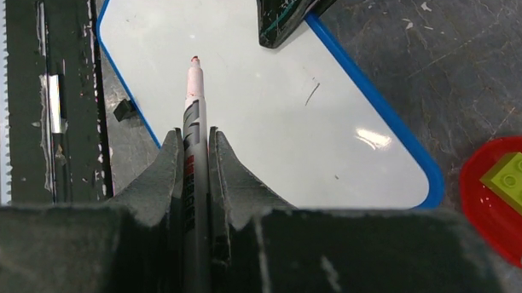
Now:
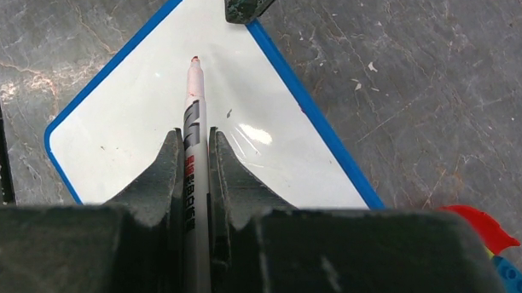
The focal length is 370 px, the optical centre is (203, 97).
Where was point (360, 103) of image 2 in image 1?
[411, 41]
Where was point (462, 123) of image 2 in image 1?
out of view
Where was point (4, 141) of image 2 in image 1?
[101, 75]
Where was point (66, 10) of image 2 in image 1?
out of view
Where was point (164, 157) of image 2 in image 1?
on the gripper
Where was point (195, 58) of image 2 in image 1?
moved
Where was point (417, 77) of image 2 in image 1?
[479, 14]
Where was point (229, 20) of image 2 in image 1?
moved
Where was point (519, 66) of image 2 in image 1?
out of view
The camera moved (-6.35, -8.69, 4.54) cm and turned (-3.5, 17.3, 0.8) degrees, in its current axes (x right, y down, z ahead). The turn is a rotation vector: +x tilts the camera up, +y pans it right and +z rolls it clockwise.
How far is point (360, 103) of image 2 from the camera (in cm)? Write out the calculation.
In image 1: (411, 41)
Lens distortion: small
With the camera's turn undone = (411, 41) rotated by (3.5, -17.3, -0.8) degrees = (282, 23)
Disparity in y = 23 − 103 = -80 px
Pixels from centre = 23 − 97 = -74 px
Depth = (focal length × move down − pixels from centre × move ahead) ÷ disparity = (370 × (-8.69) − (-74) × 4.54) ÷ (-80) = (-3215.3 − (-335.96)) ÷ (-80) = -2879.34 ÷ (-80) = 36.0 cm
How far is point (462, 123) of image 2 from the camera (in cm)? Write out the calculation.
In image 1: out of view, so can't triangulate
Estimated depth ≈ 36.3 cm
